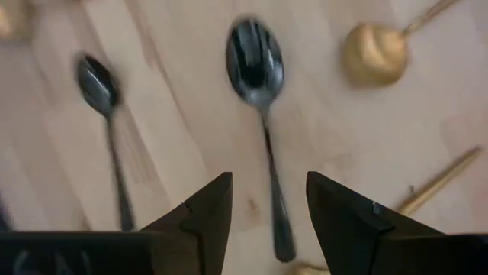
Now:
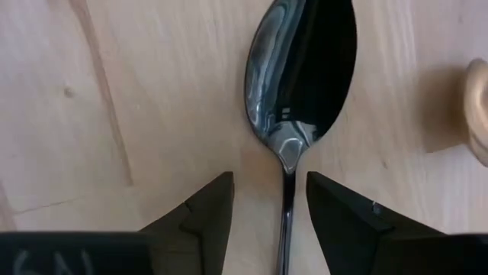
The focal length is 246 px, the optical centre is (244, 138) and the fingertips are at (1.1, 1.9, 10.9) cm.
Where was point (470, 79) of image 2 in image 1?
[361, 35]
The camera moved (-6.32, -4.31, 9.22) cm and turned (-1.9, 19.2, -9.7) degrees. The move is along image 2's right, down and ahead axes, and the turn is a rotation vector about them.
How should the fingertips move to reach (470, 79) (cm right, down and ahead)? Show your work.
In image 1: (361, 35)
Lens distortion: small
With the camera's turn undone = (361, 35) rotated by (1.9, -19.2, 9.7) degrees = (286, 49)
Parallax in x = 286 - 470 = -184 px
Pixels from centre = 286 - 244 = 42 px
Depth = (focal length * move right - pixels from centre * move ahead) / parallax = (246 * (-6.32) - 42 * 9.22) / (-184) = (-1554.72 - 387.24) / (-184) = -1941.96 / (-184) = 10.6 cm
Right of the camera ~ 9.9 cm
Down from the camera ~ -2.5 cm
From the fingertips = (right, down, depth) - fingertips = (9.9, -2.5, 10.6) - (1.1, 1.9, 10.9) = (8.8, -4.4, -0.3) cm
Would the fingertips close on that exact spot? no
